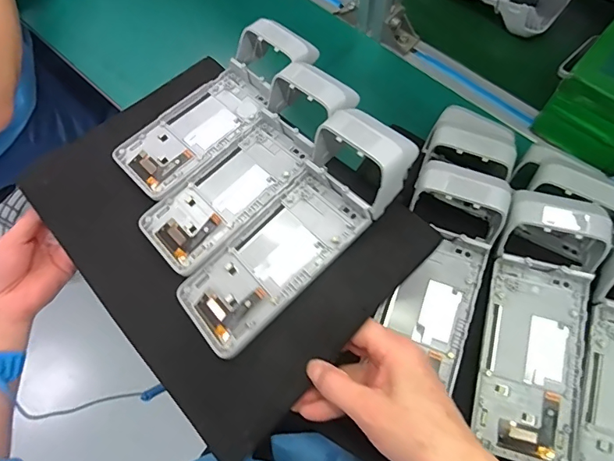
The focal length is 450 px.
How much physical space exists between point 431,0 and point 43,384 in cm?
117.5

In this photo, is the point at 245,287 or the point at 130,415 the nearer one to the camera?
the point at 245,287

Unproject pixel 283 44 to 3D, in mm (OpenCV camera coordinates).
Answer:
(-24, -187, 440)

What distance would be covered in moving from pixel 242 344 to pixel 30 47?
697 millimetres

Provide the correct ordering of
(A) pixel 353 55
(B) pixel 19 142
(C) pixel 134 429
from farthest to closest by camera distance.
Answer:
(C) pixel 134 429
(B) pixel 19 142
(A) pixel 353 55

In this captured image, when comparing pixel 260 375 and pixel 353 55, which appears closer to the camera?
pixel 260 375

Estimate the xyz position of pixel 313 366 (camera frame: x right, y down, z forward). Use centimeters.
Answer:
(0.4, 10.4, 35.6)

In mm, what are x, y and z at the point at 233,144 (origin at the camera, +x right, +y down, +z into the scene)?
(-73, -86, 440)

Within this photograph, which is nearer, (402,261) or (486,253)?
(402,261)

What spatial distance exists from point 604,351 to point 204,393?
1.117ft

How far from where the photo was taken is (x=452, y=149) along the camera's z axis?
44.3cm

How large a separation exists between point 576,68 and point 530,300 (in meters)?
0.23

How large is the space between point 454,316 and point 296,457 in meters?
0.25

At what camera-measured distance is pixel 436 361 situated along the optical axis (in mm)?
412

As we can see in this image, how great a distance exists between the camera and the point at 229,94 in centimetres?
47.1

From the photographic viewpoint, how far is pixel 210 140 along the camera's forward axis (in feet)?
1.47

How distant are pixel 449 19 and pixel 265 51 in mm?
292

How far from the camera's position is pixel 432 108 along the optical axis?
1.857 ft

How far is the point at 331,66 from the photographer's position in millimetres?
588

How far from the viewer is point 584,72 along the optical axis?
1.455ft

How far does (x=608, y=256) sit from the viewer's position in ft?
1.31

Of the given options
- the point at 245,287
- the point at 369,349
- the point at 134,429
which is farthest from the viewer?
the point at 134,429

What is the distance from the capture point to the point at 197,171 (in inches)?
17.01
